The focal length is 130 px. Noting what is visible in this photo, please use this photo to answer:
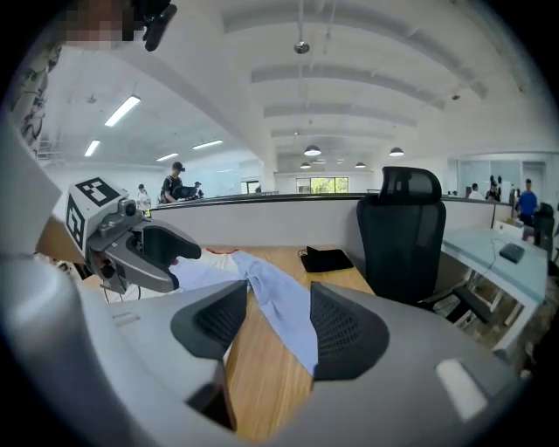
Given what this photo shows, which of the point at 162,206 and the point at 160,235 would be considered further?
the point at 162,206

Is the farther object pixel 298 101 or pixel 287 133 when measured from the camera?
pixel 287 133

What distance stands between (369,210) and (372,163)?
693.5 cm

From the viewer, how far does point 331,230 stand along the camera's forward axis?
64.9 centimetres

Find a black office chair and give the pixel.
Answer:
(403, 237)

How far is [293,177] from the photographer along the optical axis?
19.752ft

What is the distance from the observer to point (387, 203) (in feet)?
1.64

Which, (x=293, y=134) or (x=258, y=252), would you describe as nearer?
(x=258, y=252)

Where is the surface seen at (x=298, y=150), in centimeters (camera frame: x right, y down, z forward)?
(90.7, -318.3, 574.1)

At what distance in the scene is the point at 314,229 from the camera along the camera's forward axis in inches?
25.89

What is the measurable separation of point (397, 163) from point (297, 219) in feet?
21.83

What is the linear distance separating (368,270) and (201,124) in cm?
565.3

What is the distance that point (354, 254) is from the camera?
2.166ft

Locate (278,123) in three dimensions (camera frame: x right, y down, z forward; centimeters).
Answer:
(-2.2, -336.5, 408.5)

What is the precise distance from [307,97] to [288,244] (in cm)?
414.0

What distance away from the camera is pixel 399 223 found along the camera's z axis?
1.566ft

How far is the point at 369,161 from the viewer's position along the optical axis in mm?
5406

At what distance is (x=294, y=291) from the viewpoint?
35.9cm
